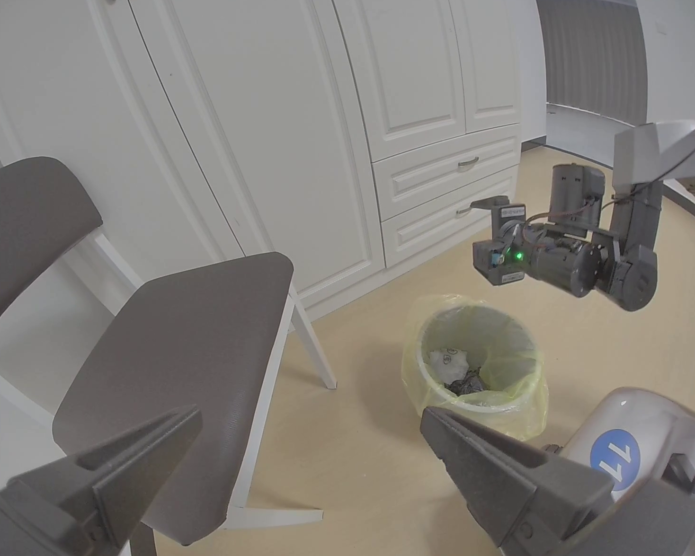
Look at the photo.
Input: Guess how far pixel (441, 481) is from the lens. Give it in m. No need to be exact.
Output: 0.42
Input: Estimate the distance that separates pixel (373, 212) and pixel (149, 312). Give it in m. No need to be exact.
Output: 0.61
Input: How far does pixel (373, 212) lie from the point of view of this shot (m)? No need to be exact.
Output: 0.71
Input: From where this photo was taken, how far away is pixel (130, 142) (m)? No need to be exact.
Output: 0.33
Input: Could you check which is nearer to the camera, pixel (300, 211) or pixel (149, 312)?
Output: pixel (149, 312)
